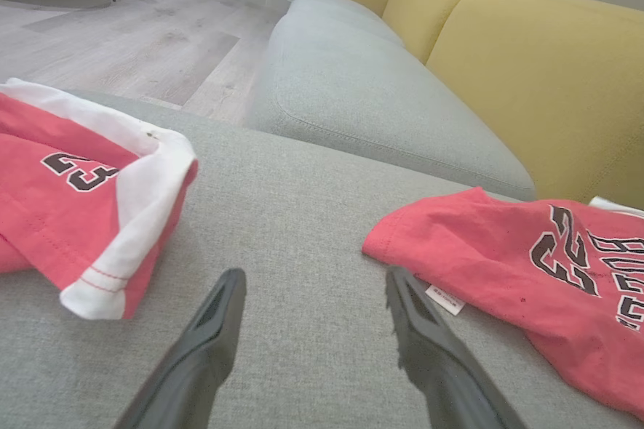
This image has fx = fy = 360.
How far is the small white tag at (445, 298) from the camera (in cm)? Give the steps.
True size: about 2.5 cm
Edges: (429, 287), (460, 309)
Size in pixels = sqrt((460 - 429)^2 + (309 - 287)^2) = 38 px
Distance from the camera = focal length * true size / size in pixels = 360 * 2.5 / 38 = 23.7 cm
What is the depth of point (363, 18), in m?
1.801
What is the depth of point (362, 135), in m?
0.592
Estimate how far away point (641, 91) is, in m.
0.588
